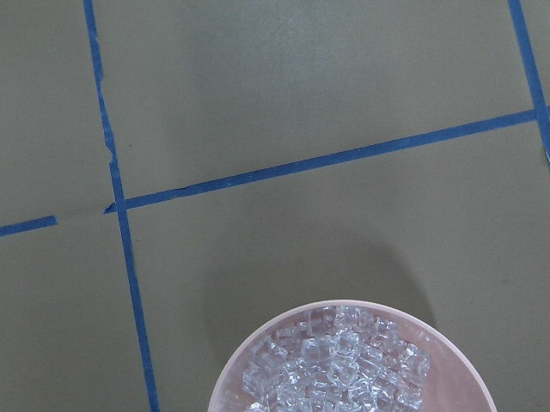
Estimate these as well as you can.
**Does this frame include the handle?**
No

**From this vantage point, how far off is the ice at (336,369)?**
31.8 cm

